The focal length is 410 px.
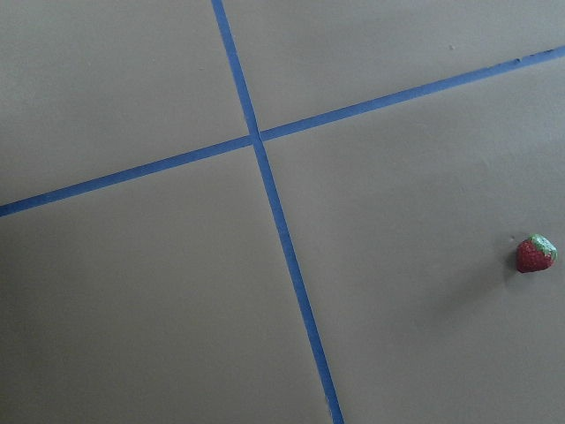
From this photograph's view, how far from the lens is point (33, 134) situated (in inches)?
15.30

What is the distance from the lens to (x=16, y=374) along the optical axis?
0.375m

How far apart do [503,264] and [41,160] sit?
1.462 feet

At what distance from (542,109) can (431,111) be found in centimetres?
10.8

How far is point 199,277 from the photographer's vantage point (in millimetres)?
382

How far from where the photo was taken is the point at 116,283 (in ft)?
1.250

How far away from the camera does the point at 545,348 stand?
1.250 feet

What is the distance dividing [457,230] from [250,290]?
0.203 meters

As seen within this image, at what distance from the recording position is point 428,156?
39.1 cm

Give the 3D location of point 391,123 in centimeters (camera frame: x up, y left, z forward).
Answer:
(8.7, -10.4, 39.3)

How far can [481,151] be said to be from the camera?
391 millimetres

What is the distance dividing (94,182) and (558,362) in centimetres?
46.6

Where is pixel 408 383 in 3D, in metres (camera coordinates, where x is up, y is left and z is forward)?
(-0.156, -0.116, 0.378)

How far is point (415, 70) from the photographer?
39.6 centimetres

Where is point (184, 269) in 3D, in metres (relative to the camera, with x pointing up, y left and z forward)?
(-0.052, 0.091, 0.382)

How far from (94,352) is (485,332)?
1.185ft

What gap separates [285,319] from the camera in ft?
1.249

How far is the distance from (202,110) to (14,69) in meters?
0.186
